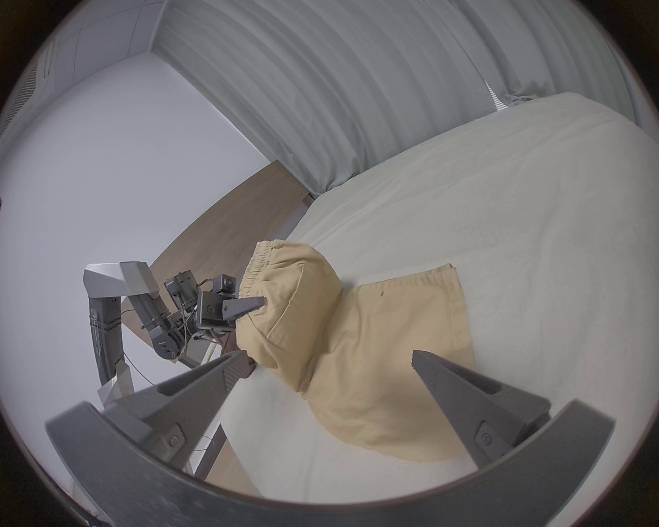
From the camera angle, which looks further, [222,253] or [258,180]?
[258,180]

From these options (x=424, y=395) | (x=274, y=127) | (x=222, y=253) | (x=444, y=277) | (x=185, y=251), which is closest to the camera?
(x=424, y=395)

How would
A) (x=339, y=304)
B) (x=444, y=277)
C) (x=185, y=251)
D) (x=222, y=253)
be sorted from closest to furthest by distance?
(x=444, y=277)
(x=339, y=304)
(x=185, y=251)
(x=222, y=253)

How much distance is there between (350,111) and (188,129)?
116.7 cm

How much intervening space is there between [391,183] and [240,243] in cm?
88.3

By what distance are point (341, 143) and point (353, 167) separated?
185 mm

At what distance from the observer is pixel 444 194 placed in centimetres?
38.7

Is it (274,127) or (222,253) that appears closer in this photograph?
(222,253)

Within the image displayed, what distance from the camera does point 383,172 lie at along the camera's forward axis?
842 millimetres

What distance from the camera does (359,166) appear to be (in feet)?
3.733

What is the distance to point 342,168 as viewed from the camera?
3.957ft

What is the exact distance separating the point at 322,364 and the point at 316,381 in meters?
0.029

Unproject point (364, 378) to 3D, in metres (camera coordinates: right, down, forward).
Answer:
(0.052, 0.168, 0.231)

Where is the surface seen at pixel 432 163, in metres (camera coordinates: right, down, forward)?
(0.388, -0.375, 0.554)

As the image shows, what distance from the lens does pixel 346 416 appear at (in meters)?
0.198

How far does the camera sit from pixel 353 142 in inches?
40.57

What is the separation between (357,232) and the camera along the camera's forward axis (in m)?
0.559

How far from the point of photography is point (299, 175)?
1352mm

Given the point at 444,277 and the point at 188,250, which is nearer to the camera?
the point at 444,277

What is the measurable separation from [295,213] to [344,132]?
0.692 m

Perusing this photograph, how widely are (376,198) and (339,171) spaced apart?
0.736 metres

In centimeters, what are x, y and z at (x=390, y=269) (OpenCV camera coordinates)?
(12.4, 1.1, 35.2)

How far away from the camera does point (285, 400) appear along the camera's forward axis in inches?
11.20
